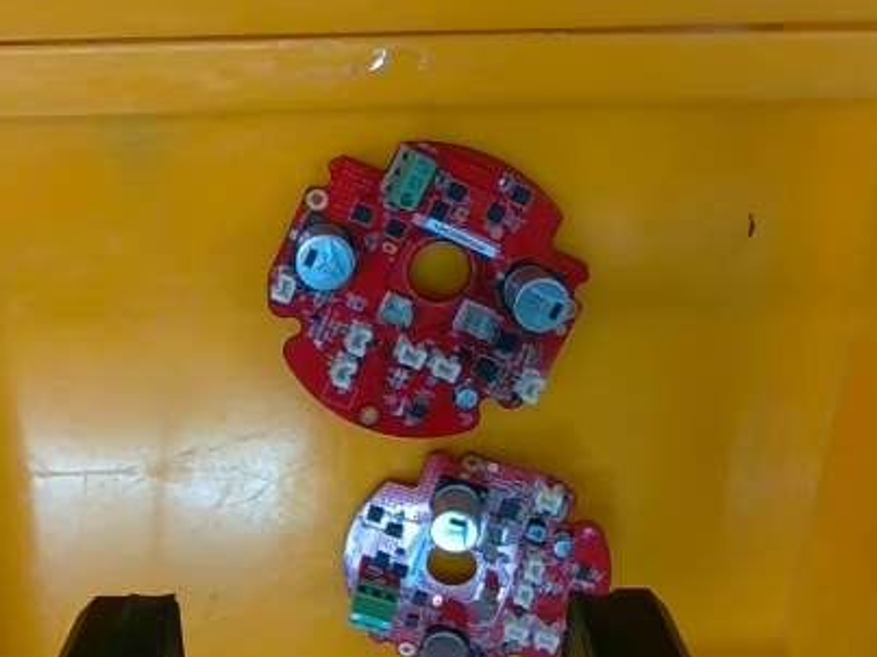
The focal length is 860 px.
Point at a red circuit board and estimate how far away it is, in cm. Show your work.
Pixel: (377, 351)
Opposite edges: (362, 426), (485, 156)
Span in the image = sqrt((485 - 362)**2 + (426 - 156)**2) = 297 px
True span ~ 9.0 cm
Distance = focal length * true span / span in the image = 860 * 9.0 / 297 = 26.1 cm
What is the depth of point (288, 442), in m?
0.29
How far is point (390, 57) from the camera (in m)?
0.18
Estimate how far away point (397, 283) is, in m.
0.26
